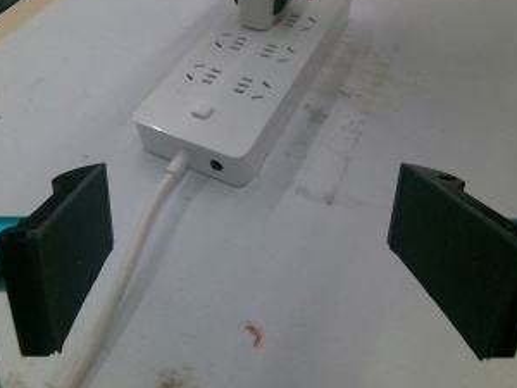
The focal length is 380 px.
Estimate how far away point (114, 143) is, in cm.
28.0
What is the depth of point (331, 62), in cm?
30.8
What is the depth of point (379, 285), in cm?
19.8
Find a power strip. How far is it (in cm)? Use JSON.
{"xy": [221, 106], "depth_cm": 24.9}
